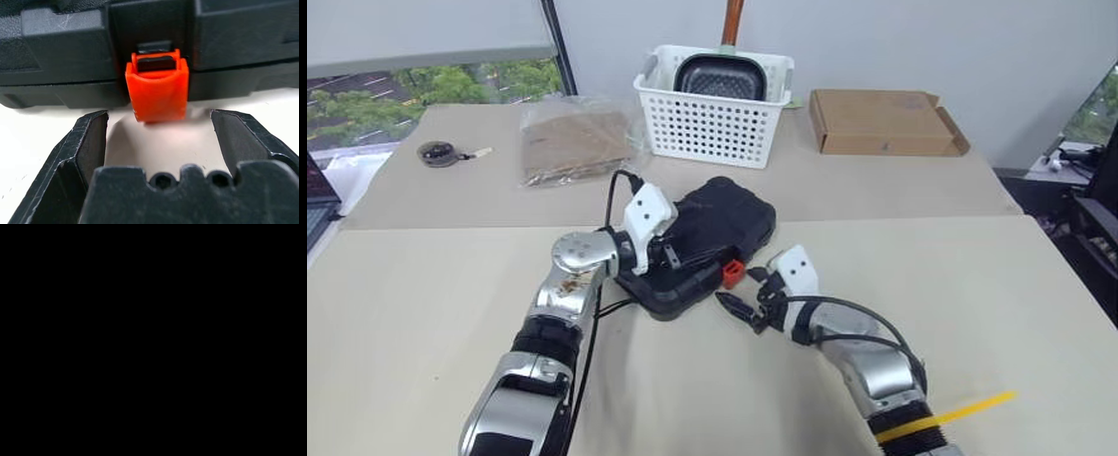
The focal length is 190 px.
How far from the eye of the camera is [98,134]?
0.087m

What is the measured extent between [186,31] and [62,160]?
0.073 m

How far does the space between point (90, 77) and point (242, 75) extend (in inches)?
3.06

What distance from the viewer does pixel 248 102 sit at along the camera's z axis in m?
0.116

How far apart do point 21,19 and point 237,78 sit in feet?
0.351

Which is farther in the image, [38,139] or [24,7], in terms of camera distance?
[38,139]

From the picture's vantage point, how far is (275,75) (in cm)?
10.1

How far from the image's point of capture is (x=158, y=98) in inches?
3.57

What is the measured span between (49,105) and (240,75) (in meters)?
0.122

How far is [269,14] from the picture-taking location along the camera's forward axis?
72mm

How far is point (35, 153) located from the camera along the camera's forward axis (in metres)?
0.107

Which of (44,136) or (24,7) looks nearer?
(24,7)

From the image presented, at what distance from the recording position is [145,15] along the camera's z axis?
0.079 m

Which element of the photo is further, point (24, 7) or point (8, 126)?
point (8, 126)

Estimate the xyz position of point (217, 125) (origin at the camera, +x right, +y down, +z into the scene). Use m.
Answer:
(0.038, 0.008, 0.099)

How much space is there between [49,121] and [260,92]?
140mm

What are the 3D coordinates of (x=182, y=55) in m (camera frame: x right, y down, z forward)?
(0.018, -0.028, 0.093)

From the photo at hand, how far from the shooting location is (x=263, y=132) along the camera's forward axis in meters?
0.067

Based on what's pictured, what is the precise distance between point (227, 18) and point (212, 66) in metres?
0.022

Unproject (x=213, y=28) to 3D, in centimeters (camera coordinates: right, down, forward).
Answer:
(2.7, -3.4, 7.6)

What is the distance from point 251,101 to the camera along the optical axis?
11.6 cm
